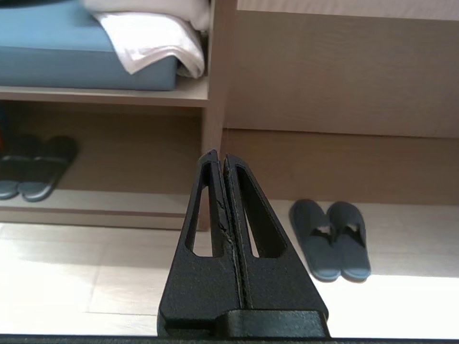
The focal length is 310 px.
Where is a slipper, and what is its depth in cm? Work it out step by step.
Location: (308, 216)
Endpoints: (301, 199), (333, 280)
Apparent size = sqrt((333 - 301)^2 + (280 - 199)^2) = 87 px
Actual size ≈ 25.6 cm
Depth = focal length * actual size / apparent size = 310 * 25.6 / 87 = 91.2 cm
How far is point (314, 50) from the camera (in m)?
1.065
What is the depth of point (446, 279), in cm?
81.4
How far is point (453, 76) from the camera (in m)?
1.107
